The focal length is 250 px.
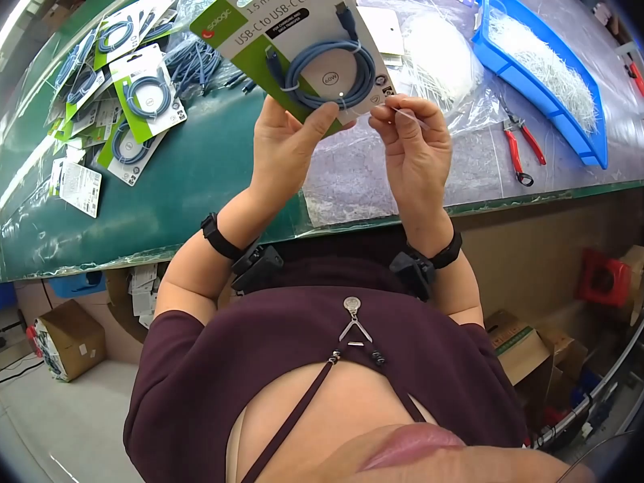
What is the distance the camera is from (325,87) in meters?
0.19

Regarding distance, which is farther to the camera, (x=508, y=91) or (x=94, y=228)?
(x=94, y=228)

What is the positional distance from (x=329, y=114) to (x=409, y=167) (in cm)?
8.9

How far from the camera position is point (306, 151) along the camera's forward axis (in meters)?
0.21

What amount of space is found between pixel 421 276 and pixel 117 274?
1053 millimetres

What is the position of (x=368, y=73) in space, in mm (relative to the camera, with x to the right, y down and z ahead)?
(42, -143, 174)

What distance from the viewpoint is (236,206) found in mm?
247

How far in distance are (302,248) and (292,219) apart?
65mm

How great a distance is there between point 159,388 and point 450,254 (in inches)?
12.67

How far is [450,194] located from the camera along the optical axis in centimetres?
34.1

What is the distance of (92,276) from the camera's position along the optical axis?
2.833 feet

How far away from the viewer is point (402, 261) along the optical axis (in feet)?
0.94

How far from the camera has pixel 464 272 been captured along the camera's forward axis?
11.85 inches

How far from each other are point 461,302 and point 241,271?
0.30 m

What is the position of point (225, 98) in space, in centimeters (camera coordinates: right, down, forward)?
(-15.7, -23.7, 33.6)

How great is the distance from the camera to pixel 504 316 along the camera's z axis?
1.09m

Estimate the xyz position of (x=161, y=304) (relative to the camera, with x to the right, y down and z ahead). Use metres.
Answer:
(-0.205, 0.083, 0.260)

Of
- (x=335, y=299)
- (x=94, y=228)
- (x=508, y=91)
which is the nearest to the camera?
(x=335, y=299)

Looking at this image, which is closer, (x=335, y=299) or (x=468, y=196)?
(x=335, y=299)

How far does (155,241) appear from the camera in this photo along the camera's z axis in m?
0.37

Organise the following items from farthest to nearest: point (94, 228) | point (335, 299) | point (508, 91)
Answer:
point (94, 228)
point (508, 91)
point (335, 299)

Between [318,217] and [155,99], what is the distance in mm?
345
